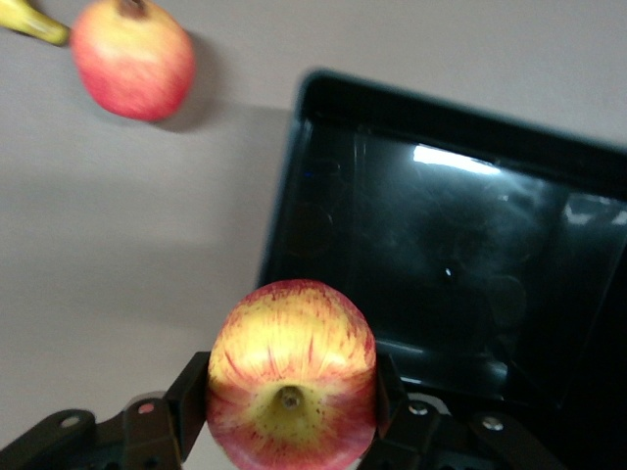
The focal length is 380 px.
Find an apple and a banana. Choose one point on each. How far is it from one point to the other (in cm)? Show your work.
Apple: pixel (292, 384), depth ≈ 13.0 cm
Banana: pixel (24, 23), depth ≈ 28.2 cm
Difference in the image plane ≈ 29.7 cm
Depth difference = 28.2 − 13.0 = 15.2 cm
Distance = √(difference in the image plane² + depth difference²) = √(29.7² + 15.2²) = 33.4 cm
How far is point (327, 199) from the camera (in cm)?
32.6
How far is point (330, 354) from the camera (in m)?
0.129
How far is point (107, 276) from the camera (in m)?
0.338
